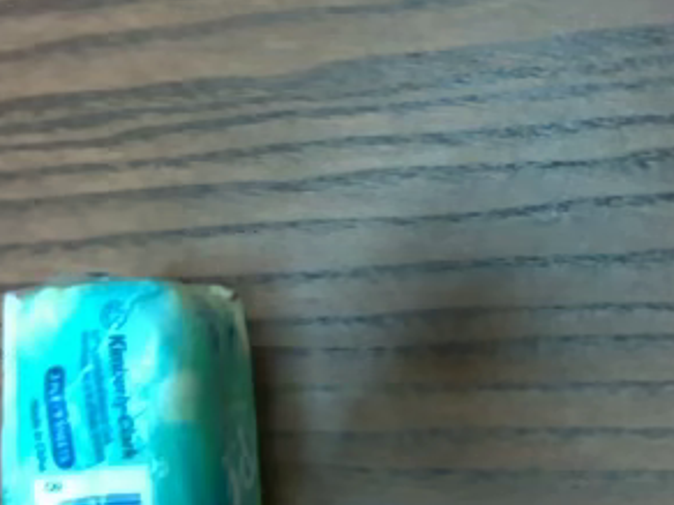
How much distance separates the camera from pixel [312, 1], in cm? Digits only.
15.9
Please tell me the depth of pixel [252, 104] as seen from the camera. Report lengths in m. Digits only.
0.159
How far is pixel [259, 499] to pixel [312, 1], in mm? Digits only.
102
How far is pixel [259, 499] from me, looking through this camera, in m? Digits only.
0.145
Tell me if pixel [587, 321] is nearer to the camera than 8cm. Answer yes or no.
No.
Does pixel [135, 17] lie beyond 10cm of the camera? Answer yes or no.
Yes.
